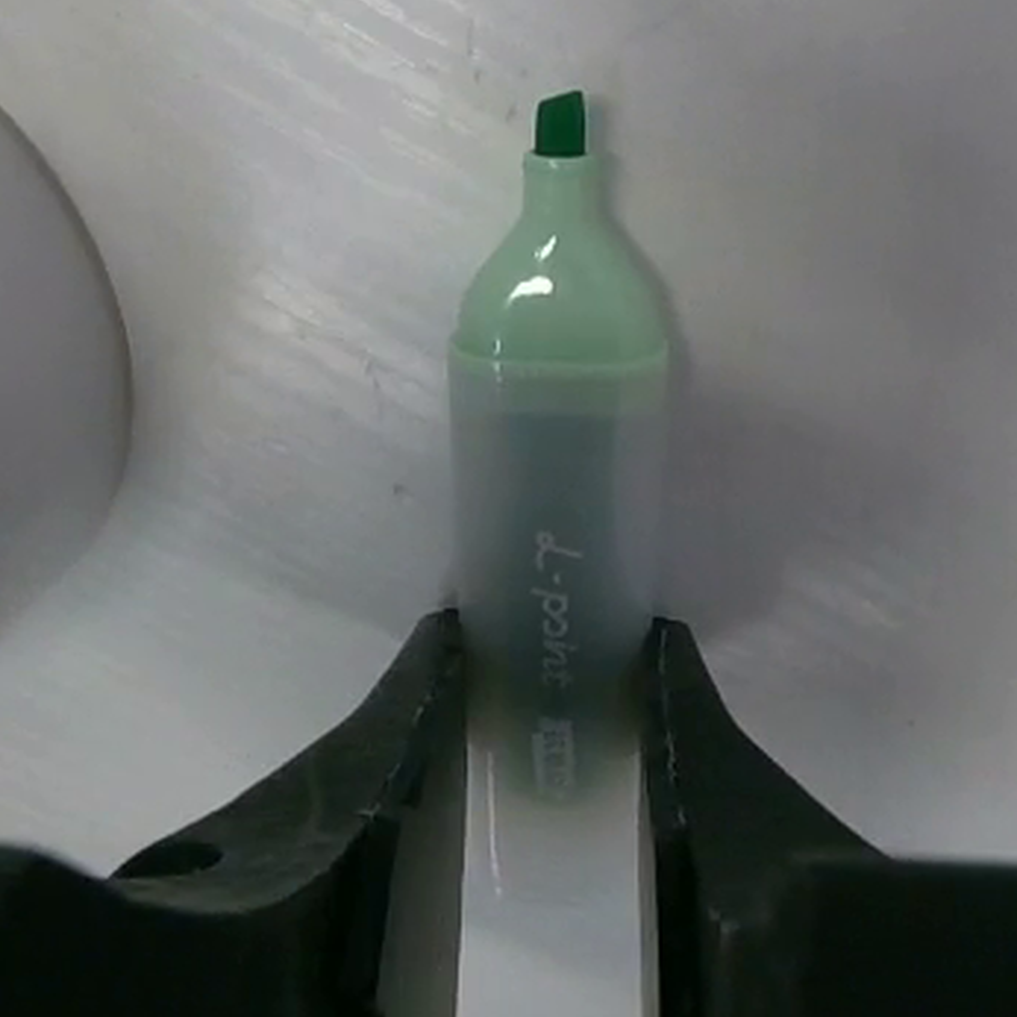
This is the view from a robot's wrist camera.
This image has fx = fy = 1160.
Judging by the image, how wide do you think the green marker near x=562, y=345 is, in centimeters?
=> 2.3cm
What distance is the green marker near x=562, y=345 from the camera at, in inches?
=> 4.8in
